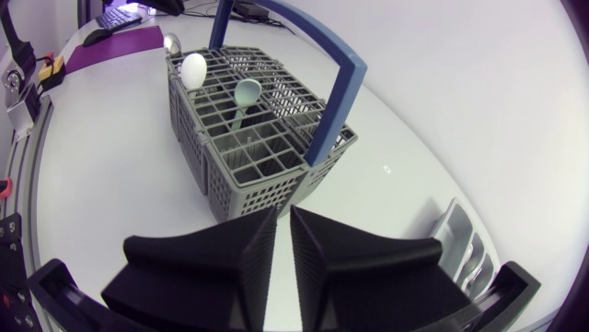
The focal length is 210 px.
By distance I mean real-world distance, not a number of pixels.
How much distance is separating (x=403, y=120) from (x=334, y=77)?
26.0 centimetres

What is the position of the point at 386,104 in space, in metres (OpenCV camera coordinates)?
(0.330, -0.166, 0.615)

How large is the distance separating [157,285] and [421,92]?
2.216ft

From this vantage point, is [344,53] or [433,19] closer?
[344,53]

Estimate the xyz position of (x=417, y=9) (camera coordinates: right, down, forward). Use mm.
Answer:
(384, -425, 409)

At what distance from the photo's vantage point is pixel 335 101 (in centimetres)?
13.1

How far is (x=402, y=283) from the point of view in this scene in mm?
34

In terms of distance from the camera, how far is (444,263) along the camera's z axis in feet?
0.869

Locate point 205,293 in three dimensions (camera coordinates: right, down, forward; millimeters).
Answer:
(-17, 28, 34)

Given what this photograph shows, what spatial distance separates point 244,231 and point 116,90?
1.461 ft

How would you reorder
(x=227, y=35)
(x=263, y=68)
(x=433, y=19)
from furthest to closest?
(x=227, y=35)
(x=433, y=19)
(x=263, y=68)

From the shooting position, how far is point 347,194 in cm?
32.0

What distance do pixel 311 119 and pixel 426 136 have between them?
20.45 inches

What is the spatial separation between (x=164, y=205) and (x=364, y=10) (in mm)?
757

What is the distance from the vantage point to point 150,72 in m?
0.376

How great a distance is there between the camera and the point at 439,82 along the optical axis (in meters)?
0.451

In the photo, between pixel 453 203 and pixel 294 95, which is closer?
pixel 294 95

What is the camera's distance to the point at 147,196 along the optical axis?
21.8 cm

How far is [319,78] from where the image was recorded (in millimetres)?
566

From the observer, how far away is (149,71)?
0.377 meters

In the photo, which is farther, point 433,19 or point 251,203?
point 433,19

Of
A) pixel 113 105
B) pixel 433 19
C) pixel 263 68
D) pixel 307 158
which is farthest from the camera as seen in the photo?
pixel 433 19

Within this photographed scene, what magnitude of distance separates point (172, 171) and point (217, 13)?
216 mm
